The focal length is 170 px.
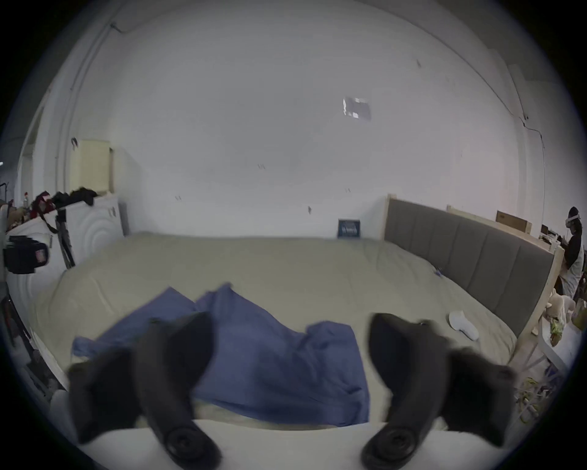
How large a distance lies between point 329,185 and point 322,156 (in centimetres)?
20.4

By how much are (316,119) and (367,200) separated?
0.677 metres

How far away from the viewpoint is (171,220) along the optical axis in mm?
1113

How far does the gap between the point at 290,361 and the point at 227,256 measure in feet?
1.992

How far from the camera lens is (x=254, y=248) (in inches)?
35.93

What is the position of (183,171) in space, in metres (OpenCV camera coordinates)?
(-0.782, -0.453, 1.026)

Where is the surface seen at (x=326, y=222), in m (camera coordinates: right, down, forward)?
(0.232, -0.089, 1.215)

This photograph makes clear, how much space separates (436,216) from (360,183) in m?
0.603

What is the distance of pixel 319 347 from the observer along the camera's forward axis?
0.335 m

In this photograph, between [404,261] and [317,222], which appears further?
[317,222]

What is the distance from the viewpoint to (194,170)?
103.3 cm

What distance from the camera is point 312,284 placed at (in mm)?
609

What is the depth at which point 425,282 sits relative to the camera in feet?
1.861

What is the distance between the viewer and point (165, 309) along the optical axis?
389 millimetres

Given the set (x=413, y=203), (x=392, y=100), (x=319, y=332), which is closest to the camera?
(x=319, y=332)

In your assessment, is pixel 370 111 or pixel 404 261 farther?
pixel 370 111

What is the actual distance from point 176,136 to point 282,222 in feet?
3.363

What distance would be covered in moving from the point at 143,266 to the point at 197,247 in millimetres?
332

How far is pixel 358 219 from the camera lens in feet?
4.021

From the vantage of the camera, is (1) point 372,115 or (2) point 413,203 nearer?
(2) point 413,203

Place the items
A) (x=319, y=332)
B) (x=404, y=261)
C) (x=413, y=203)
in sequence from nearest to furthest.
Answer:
(x=319, y=332) → (x=404, y=261) → (x=413, y=203)

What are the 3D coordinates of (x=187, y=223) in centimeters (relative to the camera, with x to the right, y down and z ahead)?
(-78.3, -8.6, 113.3)

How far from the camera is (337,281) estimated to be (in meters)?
0.626
